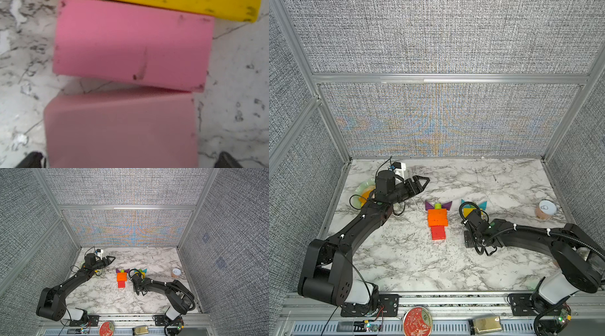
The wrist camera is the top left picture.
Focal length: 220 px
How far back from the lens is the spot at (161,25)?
82 mm

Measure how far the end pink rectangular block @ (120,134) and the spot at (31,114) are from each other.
46 mm

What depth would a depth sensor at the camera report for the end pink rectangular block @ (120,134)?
86 mm

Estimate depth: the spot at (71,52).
83 mm

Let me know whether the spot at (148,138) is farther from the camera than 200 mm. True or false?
False

